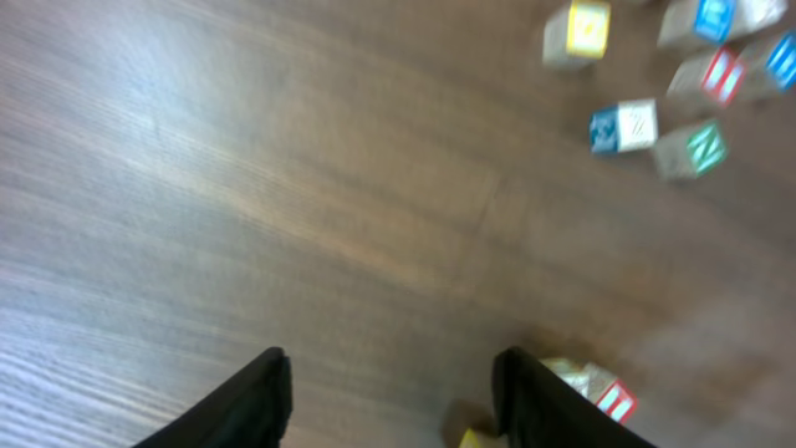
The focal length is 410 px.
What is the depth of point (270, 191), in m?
0.262
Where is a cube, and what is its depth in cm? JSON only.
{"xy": [576, 29], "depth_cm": 26.8}
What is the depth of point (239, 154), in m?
0.257
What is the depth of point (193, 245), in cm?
25.4
